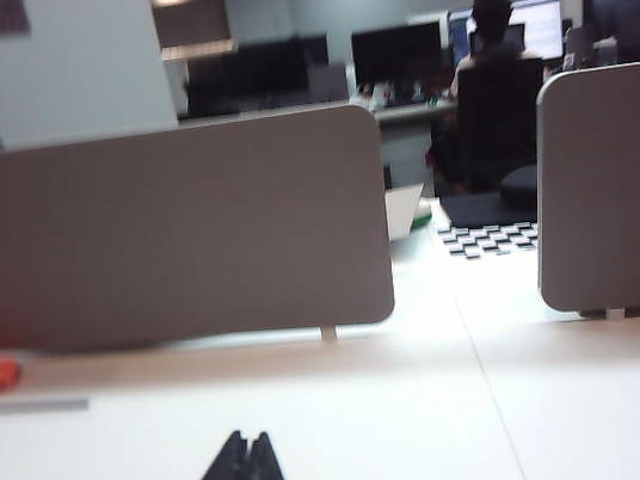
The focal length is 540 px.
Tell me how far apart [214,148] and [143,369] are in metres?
0.345

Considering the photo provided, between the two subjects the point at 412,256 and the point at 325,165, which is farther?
the point at 412,256

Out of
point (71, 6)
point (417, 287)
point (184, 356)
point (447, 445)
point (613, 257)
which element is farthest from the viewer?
point (71, 6)

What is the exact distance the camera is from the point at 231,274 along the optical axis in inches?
30.39

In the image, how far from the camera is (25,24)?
75.64 inches

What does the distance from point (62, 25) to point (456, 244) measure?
66.94 inches

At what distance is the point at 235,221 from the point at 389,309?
0.254 m

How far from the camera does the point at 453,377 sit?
68.5 centimetres

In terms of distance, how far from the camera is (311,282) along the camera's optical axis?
771 millimetres

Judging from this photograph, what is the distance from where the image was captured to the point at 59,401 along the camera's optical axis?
2.412 ft

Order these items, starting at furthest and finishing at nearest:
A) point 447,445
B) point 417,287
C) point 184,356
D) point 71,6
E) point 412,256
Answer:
point 71,6 → point 412,256 → point 417,287 → point 184,356 → point 447,445

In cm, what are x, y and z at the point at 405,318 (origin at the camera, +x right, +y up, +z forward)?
(13.3, -12.2, 84.9)

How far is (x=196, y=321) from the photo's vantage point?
2.652 ft

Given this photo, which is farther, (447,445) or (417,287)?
(417,287)

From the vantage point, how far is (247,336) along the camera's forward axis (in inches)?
33.61

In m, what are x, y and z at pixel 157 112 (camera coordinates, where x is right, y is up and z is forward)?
(-0.680, 0.530, 2.252)

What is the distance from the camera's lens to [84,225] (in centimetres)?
75.3

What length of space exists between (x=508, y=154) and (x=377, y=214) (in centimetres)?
223.9

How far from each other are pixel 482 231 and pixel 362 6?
11.564 ft

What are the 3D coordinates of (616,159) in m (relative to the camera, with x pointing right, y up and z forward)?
(0.367, 0.100, 0.689)

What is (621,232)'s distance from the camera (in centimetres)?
72.4

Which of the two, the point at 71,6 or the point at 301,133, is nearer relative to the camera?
the point at 301,133

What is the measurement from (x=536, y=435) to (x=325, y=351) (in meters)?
0.304
